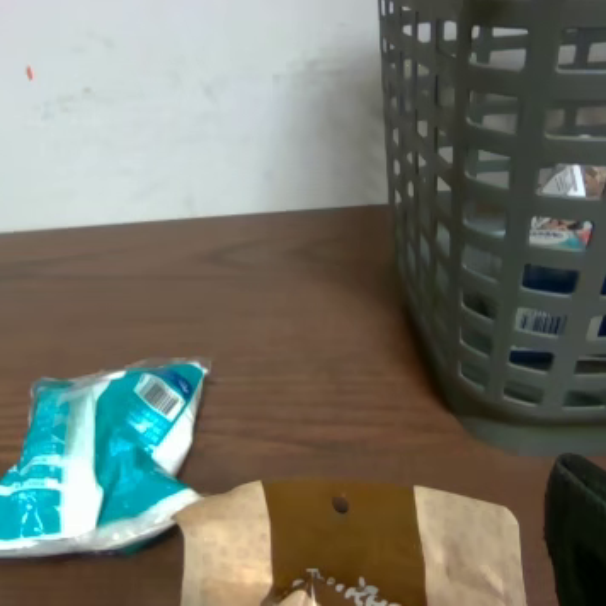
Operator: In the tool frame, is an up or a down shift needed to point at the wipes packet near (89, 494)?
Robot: Down
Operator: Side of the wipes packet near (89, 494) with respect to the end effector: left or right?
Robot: left
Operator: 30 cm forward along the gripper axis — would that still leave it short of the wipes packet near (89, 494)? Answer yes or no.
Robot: No
